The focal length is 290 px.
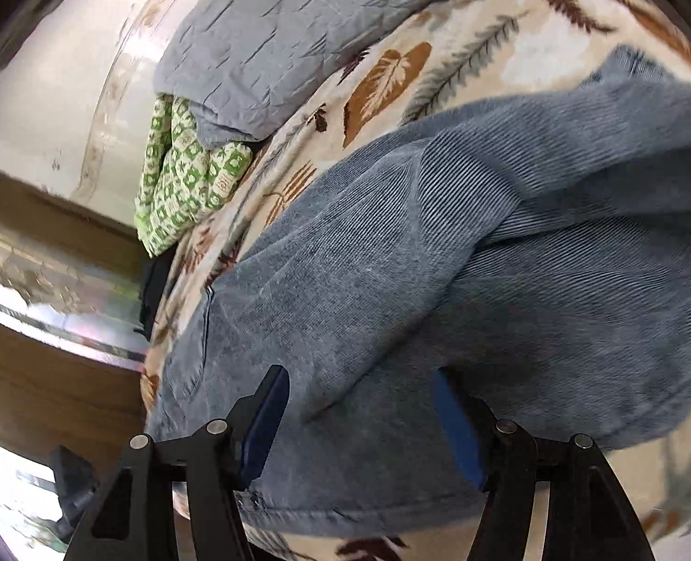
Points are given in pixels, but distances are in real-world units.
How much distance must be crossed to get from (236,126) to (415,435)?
0.54 metres

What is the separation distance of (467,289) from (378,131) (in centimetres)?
19.9

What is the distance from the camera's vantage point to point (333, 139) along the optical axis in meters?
0.30

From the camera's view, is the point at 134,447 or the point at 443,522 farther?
the point at 443,522

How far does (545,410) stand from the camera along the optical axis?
0.08m

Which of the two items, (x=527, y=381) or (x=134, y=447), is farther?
(x=527, y=381)

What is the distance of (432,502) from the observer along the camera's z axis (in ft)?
0.29

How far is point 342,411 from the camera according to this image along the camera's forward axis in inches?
5.34

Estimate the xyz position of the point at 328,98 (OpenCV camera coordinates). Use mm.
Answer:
(-29, -282, 378)

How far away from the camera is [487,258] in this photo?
0.343 feet

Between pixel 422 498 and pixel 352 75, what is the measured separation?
448 millimetres

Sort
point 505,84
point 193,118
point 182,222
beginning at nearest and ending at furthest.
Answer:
1. point 505,84
2. point 193,118
3. point 182,222

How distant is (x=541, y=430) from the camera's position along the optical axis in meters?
0.07

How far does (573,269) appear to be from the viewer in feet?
0.27

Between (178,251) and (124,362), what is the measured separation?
21.05 inches

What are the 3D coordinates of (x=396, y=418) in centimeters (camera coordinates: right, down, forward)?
(2.3, 6.2, 11.7)

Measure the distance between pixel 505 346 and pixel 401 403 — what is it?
52mm

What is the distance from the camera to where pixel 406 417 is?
0.11 metres

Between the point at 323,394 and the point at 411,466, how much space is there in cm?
5.8

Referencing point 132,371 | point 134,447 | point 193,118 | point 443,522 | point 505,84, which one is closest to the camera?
point 134,447

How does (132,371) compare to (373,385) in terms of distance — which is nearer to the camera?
(373,385)

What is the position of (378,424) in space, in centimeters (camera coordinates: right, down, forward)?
(1.5, 6.7, 12.1)

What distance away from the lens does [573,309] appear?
8.0 cm
